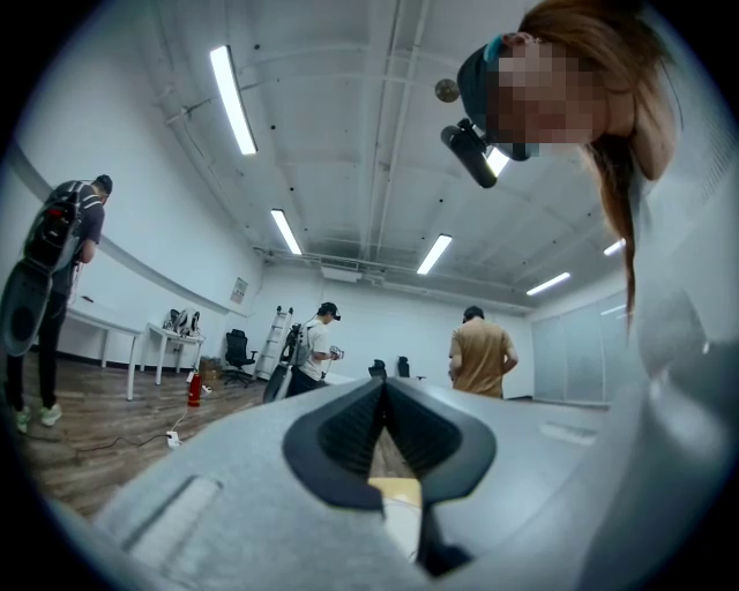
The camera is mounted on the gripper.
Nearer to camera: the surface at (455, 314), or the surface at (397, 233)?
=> the surface at (397, 233)
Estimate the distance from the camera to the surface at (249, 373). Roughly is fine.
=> around 2.8 metres
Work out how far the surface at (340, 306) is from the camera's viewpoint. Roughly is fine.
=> around 3.7 metres
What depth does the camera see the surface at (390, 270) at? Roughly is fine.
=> around 3.8 metres
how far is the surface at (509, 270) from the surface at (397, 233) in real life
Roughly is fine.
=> around 3.2 metres
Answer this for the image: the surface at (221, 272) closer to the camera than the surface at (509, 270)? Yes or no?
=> yes
